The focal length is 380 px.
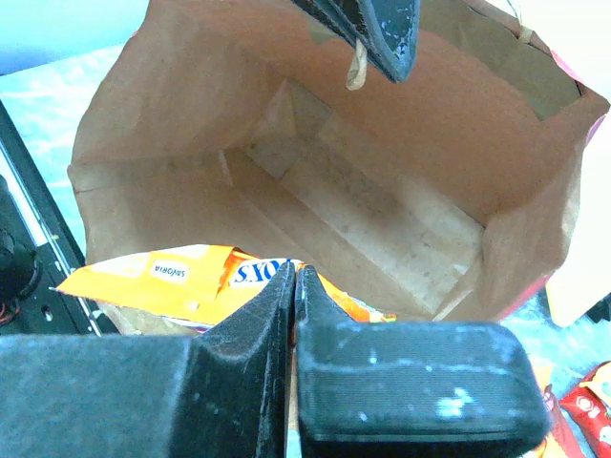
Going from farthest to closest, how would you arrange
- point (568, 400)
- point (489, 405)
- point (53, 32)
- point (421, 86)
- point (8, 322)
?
point (53, 32) → point (568, 400) → point (8, 322) → point (421, 86) → point (489, 405)

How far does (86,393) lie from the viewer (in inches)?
1.20

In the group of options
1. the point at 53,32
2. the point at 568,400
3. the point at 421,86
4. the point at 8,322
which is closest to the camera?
the point at 421,86

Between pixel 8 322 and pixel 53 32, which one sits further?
pixel 53 32

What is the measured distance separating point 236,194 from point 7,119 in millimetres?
283

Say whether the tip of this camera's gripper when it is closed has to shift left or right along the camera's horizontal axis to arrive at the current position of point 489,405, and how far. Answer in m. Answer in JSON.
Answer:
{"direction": "right", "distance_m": 0.017}

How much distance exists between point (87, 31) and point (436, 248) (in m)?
0.531

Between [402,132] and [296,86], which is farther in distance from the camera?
[296,86]

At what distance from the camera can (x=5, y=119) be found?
1.410 feet

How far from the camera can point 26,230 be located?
1.252ft

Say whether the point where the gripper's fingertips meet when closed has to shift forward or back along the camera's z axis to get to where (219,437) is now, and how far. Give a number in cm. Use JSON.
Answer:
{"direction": "back", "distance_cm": 10.8}

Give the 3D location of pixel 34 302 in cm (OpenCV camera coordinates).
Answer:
(-26.2, 7.2, 34.9)

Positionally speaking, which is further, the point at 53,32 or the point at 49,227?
the point at 53,32

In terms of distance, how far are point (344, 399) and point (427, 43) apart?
0.826 feet

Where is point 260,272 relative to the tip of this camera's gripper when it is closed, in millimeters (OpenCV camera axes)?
(-19, 2, 8)

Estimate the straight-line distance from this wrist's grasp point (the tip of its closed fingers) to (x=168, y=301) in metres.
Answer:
0.059

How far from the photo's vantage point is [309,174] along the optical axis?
458mm

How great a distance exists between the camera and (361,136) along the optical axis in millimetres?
436

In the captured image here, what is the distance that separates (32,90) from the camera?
455 mm

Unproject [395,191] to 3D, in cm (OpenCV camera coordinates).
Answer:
(9.8, -4.1, 44.4)

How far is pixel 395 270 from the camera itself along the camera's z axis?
1.425ft

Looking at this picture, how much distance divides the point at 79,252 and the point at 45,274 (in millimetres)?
36

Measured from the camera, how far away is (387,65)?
17.0 centimetres

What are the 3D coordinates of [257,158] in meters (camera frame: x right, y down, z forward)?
(-0.068, -0.082, 0.459)

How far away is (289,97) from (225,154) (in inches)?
3.92

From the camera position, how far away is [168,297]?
0.517 feet

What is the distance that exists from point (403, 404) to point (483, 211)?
41.0 cm
